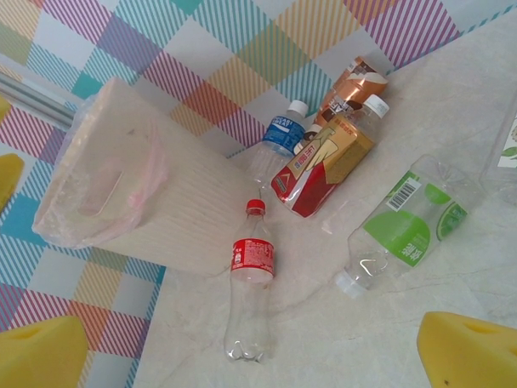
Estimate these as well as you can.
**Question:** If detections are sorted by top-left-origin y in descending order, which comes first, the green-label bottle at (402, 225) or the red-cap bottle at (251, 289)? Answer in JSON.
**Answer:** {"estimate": "the red-cap bottle"}

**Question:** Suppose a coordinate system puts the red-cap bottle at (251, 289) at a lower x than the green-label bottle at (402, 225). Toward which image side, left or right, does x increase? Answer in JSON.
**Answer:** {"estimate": "right"}

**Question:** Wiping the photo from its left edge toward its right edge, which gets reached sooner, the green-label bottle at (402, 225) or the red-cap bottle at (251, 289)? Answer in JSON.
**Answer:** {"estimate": "the red-cap bottle"}

